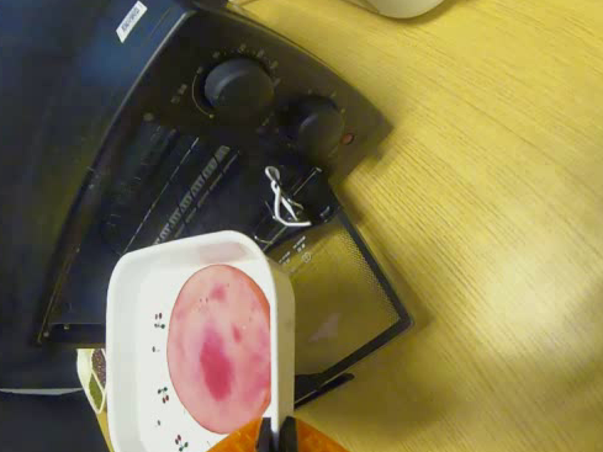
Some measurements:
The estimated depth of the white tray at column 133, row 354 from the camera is 8.2 inches.
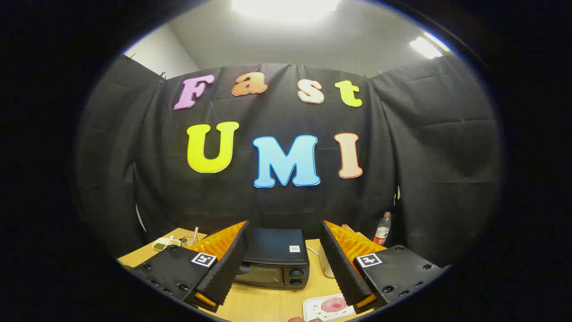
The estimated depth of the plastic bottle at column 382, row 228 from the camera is 18.7 inches.
